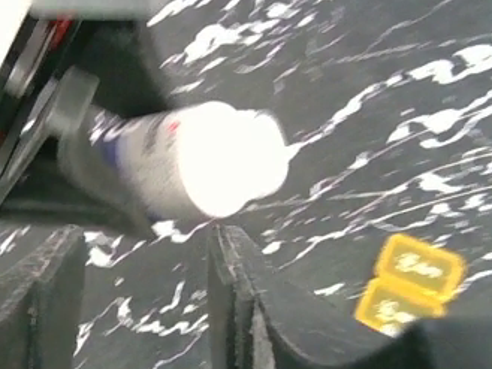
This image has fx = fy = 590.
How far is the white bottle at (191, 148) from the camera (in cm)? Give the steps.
Real span ≈ 4.8 cm
Opposite edges: (182, 109), (207, 219)
Span in the image = sqrt((207 - 182)^2 + (219 - 109)^2) = 113 px
Distance from the camera = focal length * real span / span in the image = 590 * 4.8 / 113 = 25.1 cm
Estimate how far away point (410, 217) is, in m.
0.362
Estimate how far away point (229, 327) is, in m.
0.091
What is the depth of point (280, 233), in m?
0.377
